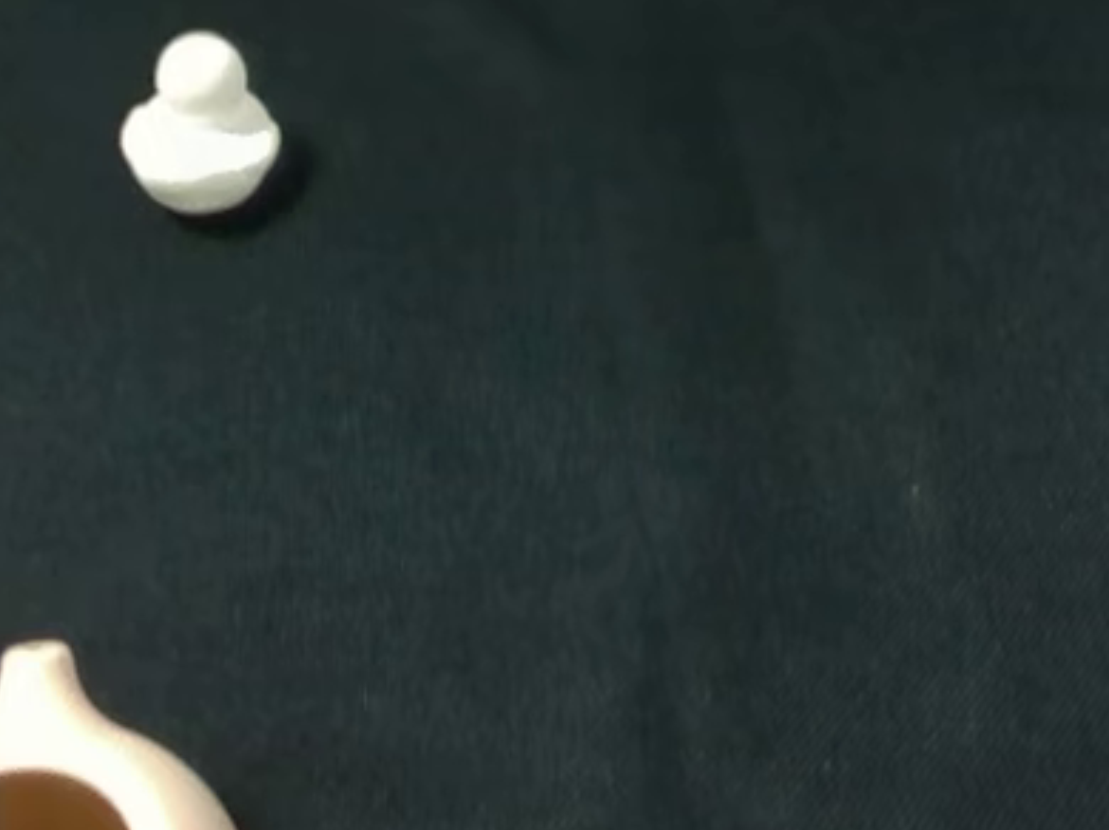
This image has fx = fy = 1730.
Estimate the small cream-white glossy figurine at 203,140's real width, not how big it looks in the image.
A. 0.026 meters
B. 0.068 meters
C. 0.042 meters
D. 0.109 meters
C. 0.042 meters
